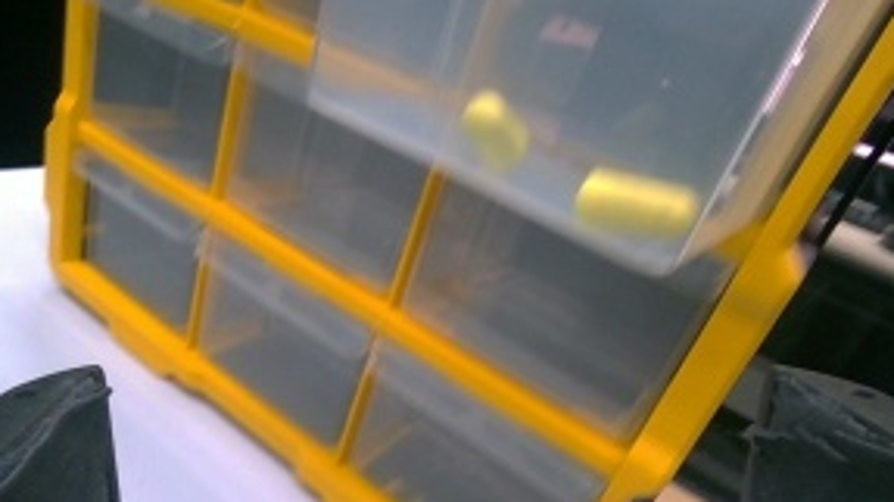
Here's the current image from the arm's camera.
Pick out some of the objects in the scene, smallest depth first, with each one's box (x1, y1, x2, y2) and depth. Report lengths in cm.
yellow foam earplug: [573, 168, 701, 237], 15.0 cm
yellow foam earplug: [461, 90, 530, 171], 16.2 cm

